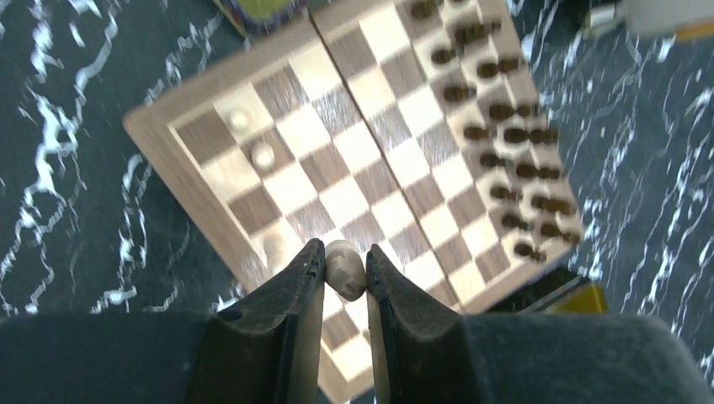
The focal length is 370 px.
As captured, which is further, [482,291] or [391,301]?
[482,291]

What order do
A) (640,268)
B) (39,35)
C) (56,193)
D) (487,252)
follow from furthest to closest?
1. (640,268)
2. (487,252)
3. (56,193)
4. (39,35)

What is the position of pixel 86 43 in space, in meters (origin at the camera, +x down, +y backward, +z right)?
(-0.109, -0.241, -0.177)

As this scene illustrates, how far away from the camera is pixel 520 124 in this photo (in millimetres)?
300

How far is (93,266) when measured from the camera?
10.70 inches

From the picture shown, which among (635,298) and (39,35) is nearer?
(39,35)

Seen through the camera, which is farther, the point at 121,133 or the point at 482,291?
the point at 482,291

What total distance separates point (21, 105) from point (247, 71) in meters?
0.152

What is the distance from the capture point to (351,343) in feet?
1.018

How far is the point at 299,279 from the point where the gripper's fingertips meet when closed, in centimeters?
5.1

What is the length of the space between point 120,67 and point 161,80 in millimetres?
26

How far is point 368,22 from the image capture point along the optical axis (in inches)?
10.15

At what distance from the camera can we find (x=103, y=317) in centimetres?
3.3

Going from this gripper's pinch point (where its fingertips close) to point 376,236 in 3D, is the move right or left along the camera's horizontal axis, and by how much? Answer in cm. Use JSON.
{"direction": "right", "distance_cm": 2.4}

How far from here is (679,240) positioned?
41.5 centimetres

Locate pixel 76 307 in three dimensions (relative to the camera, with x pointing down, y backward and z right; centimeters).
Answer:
(7.8, -27.5, -21.0)

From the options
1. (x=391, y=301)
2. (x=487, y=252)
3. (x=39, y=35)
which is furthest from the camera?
(x=487, y=252)

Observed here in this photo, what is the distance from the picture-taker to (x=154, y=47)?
0.251 m

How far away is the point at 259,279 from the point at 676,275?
1.577 feet

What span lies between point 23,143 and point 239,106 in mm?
149

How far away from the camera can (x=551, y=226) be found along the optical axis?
1.071 feet

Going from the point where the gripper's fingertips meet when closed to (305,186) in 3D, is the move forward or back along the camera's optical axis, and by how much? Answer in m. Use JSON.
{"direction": "forward", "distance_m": 0.123}

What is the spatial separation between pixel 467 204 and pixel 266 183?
0.167m

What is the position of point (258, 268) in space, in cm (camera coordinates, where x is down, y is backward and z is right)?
(4.8, -27.7, -7.0)

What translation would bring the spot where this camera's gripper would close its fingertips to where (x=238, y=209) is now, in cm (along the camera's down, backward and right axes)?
(-1.4, -11.5, -7.9)

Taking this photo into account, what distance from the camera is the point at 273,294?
0.089 meters

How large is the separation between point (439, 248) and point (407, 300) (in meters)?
0.235
